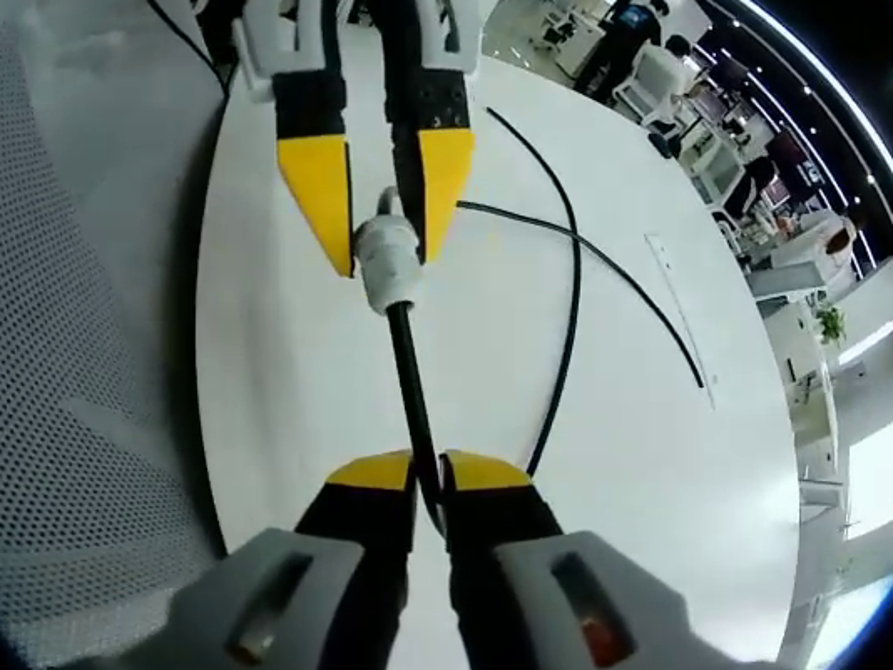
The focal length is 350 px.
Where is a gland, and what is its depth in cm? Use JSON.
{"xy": [390, 263], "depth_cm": 10.4}
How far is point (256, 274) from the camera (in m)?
0.217
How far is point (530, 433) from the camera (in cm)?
24.4
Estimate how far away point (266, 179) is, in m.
0.254
